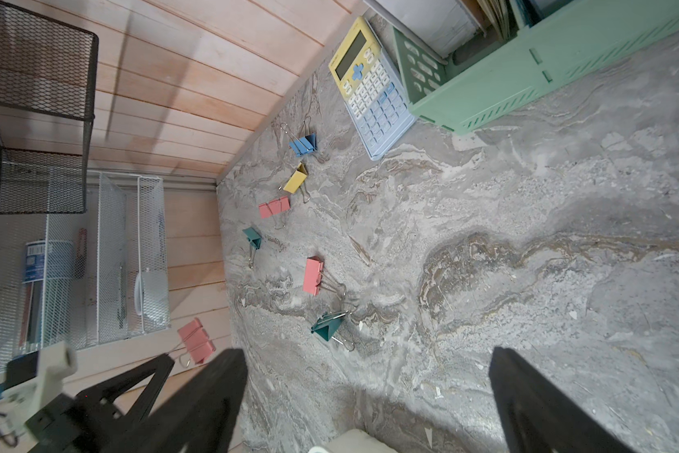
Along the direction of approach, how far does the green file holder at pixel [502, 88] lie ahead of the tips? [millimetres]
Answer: Approx. 155 mm.
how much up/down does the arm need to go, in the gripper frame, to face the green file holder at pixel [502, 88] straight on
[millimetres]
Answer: Up: 71 mm.
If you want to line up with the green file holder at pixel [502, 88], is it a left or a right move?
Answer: Right.
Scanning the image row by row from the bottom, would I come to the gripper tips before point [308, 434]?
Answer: No.
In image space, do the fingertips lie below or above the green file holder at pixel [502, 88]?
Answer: Below.
